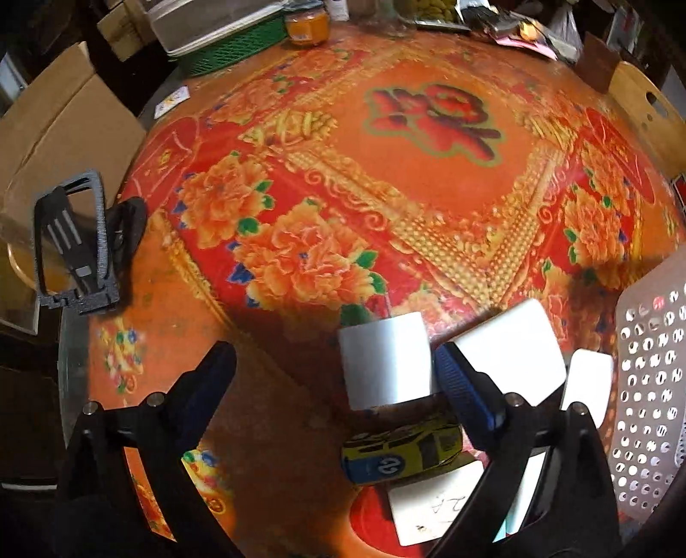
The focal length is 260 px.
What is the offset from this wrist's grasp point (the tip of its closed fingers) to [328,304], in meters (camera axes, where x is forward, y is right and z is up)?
(0.032, -0.004, 0.014)

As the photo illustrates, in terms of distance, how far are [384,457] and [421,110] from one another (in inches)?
10.67

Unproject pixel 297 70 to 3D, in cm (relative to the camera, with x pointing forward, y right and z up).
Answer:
(26.5, -4.8, 25.6)

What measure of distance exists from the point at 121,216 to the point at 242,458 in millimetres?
250

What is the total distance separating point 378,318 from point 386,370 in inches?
1.71

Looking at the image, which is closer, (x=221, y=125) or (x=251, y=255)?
(x=251, y=255)

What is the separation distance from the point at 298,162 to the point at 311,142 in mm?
26

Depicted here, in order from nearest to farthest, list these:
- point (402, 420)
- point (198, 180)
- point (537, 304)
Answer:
point (537, 304)
point (402, 420)
point (198, 180)

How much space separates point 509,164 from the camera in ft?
0.587

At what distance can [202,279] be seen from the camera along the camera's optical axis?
0.181 m

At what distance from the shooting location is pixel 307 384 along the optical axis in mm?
148

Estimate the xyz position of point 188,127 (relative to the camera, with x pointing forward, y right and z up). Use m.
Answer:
(0.259, -0.183, 0.180)

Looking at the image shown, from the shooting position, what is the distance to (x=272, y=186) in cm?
20.0

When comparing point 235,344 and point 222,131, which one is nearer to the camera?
point 235,344

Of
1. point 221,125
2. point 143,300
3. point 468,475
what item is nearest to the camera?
point 468,475

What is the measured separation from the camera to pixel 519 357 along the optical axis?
10.1 cm

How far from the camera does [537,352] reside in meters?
0.100

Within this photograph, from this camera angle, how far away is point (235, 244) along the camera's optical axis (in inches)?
7.34

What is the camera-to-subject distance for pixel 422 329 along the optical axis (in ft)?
0.398

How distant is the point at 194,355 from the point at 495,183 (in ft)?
0.860

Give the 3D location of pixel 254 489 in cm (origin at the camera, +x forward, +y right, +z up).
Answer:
(12.6, -5.4, -14.6)

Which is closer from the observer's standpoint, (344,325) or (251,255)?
(344,325)

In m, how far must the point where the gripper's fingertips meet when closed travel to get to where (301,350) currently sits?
0.035

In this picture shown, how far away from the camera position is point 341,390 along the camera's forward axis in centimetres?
14.4

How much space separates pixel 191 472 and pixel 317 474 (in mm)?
99

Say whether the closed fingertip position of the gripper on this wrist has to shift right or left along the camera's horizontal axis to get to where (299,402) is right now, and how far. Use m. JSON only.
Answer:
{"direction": "left", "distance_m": 0.022}

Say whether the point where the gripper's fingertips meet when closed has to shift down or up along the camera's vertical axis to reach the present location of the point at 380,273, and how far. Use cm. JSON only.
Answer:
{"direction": "up", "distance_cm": 3.3}
